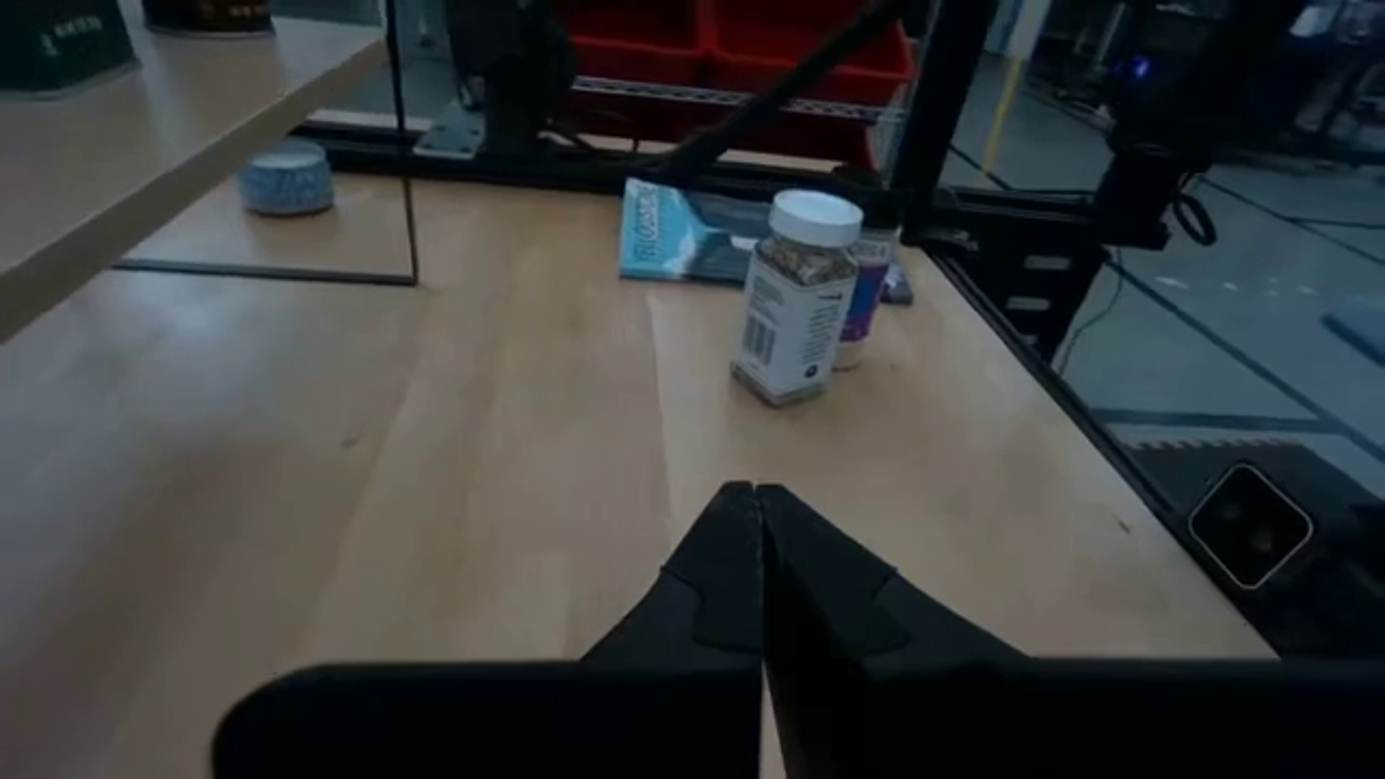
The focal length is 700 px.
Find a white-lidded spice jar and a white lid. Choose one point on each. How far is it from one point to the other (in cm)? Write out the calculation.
White-lidded spice jar: pixel (801, 280), depth ≈ 34.3 cm
White lid: pixel (814, 217), depth ≈ 33.5 cm
Offset in the image plane ≈ 2.9 cm
Depth offset = 34.3 − 33.5 = 0.8 cm
Straight-line distance = √(offset in the image plane² + depth offset²) = √(2.9² + 0.8²) = 3.0 cm
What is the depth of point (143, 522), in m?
0.27
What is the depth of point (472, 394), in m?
0.36
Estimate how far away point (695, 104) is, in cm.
190.6
